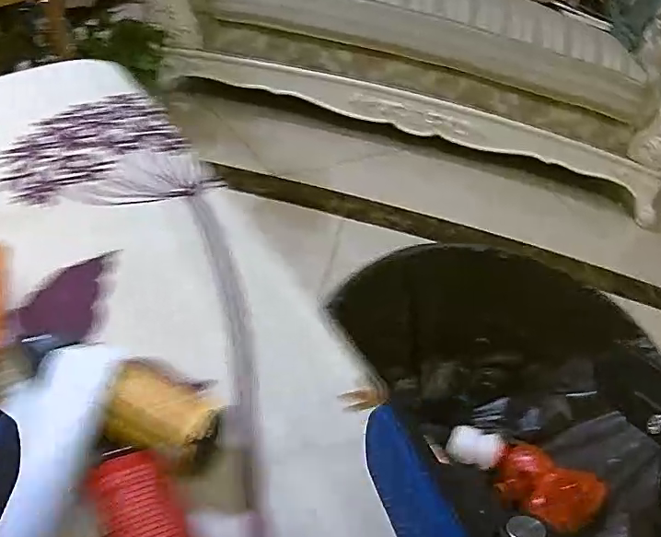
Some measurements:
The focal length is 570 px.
How far away from the viewer does pixel (x=591, y=518) sit?
[A] 30.6 cm
[B] 61.3 cm
A
How far off is pixel (x=373, y=343) from whoever took this picture?
[A] 20.0 cm
[B] 39.4 cm
B
Which is nearer to the camera, would you say: pixel (x=448, y=327) or pixel (x=537, y=145)?
[A] pixel (x=448, y=327)
[B] pixel (x=537, y=145)
A
Given pixel (x=144, y=100) and pixel (x=119, y=176), return the one farther from the camera.
[A] pixel (x=119, y=176)
[B] pixel (x=144, y=100)
B
please estimate depth for pixel (x=298, y=322)
[A] 22.2 cm
[B] 40.0 cm
A
Can you estimate how far pixel (x=448, y=327) is from pixel (x=591, y=518)?
[A] 2.5 cm
[B] 9.6 cm
[C] 18.6 cm
[D] 4.9 cm
C
What's the 3D distance pixel (x=298, y=322) to pixel (x=373, y=343)?
[A] 18.1 cm
[B] 30.5 cm
[C] 51.5 cm
A
